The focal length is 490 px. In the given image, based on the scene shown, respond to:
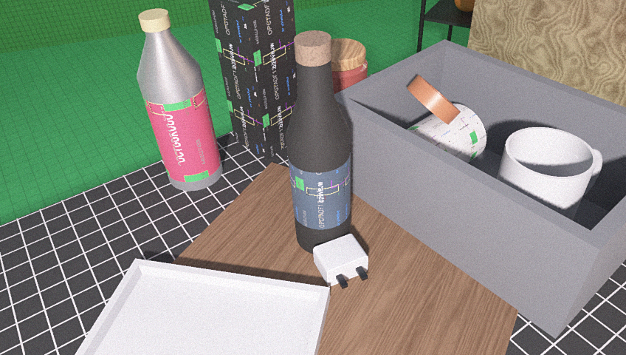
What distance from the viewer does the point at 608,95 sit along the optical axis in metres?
0.750

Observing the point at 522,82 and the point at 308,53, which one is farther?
the point at 522,82

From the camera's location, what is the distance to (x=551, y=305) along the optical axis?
0.422m

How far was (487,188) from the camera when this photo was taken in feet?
1.369

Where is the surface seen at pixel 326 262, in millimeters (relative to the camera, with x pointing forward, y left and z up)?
(479, -13, -84)

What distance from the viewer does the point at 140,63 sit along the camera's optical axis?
52.5 centimetres

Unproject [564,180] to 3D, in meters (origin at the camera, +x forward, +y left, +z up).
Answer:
(0.431, -0.222, -0.002)

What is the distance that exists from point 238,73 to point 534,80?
1.124ft

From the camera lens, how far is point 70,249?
0.549 meters

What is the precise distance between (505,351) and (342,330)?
0.143 m

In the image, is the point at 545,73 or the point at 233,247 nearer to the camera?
the point at 233,247

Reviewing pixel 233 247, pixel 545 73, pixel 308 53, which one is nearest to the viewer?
pixel 308 53

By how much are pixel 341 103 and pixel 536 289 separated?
0.263 meters

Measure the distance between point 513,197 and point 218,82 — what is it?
2206mm

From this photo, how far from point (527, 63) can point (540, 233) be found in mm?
547

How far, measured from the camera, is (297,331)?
449 millimetres

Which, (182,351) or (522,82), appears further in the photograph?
(522,82)

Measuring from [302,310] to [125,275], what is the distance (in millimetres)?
182

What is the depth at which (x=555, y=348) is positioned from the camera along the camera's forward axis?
0.430 metres

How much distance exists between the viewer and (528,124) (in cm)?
57.7

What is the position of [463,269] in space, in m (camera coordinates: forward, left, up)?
(0.493, -0.152, -0.093)

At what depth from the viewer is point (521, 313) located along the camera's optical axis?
45.6cm

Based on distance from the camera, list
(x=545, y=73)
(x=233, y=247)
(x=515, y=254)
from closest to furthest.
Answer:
(x=515, y=254)
(x=233, y=247)
(x=545, y=73)
